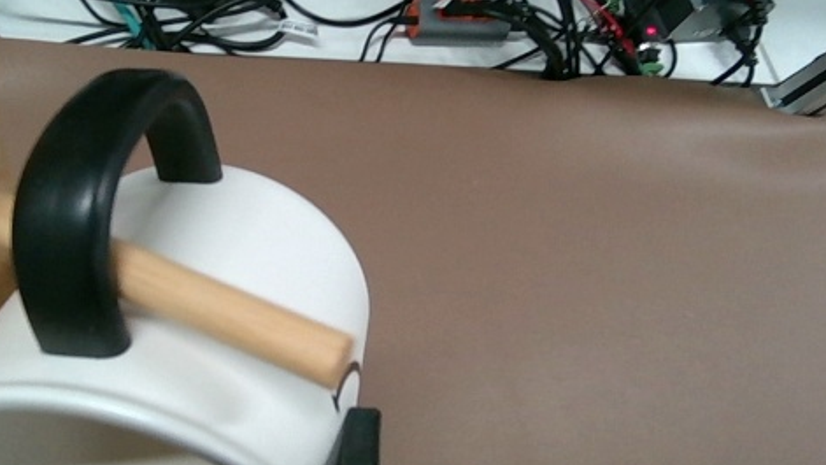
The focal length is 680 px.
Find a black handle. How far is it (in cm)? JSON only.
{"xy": [76, 164], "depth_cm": 10.7}
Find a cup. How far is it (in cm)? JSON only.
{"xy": [79, 439], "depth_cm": 17.7}
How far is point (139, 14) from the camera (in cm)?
50.3
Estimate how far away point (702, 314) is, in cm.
57.0
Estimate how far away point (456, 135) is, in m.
0.57
